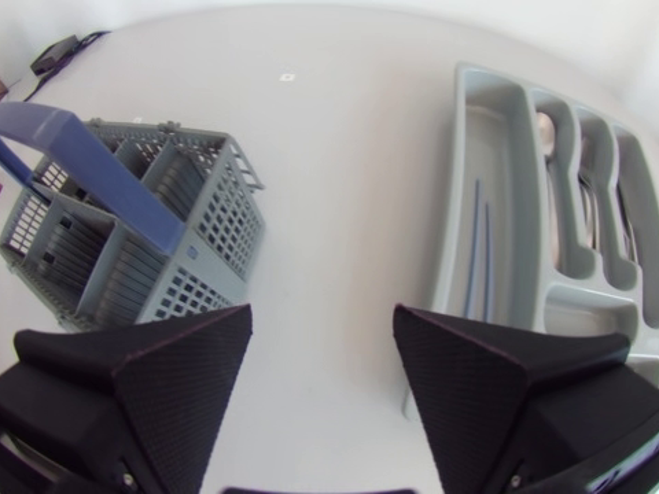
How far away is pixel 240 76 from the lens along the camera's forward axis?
38.8 cm

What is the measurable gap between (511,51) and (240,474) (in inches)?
26.77

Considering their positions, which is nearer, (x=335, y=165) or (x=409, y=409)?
(x=409, y=409)

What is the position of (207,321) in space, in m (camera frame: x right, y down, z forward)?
(-0.032, 0.020, 0.076)

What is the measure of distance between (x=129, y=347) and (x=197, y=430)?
0.117ft

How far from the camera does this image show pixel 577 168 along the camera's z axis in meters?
0.254

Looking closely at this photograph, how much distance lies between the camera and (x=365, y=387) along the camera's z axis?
22.3 cm

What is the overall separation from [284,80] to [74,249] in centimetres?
32.7

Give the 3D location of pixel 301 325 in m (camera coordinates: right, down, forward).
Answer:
(-0.023, 0.064, 0.246)

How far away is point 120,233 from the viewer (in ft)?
0.597

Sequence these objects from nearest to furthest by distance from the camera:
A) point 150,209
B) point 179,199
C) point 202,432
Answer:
point 202,432
point 150,209
point 179,199

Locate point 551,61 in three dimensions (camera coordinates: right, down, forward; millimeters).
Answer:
(411, -335, 388)

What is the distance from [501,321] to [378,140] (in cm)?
21.9

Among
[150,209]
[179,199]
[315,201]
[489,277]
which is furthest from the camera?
[315,201]

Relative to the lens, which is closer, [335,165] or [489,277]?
[489,277]

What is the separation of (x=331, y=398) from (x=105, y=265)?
19.1 centimetres

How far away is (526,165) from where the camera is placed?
0.251 meters

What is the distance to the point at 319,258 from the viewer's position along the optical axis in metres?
0.269

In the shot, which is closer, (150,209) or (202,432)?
(202,432)

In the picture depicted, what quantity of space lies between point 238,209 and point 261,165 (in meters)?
0.114

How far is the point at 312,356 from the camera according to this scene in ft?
0.773

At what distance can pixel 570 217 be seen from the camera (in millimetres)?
245

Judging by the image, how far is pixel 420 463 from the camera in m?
0.194
